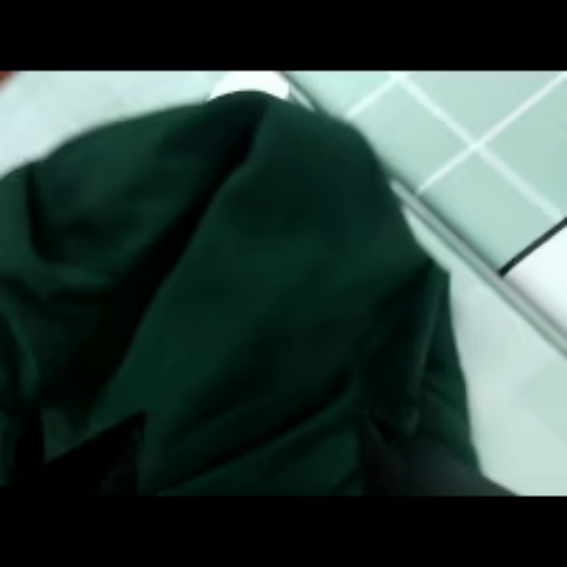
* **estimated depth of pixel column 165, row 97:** 309 mm
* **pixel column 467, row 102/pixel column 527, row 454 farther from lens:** Pixel column 467, row 102
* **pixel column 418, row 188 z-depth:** 260 mm
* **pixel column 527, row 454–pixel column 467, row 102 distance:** 154 mm
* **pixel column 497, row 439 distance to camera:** 228 mm
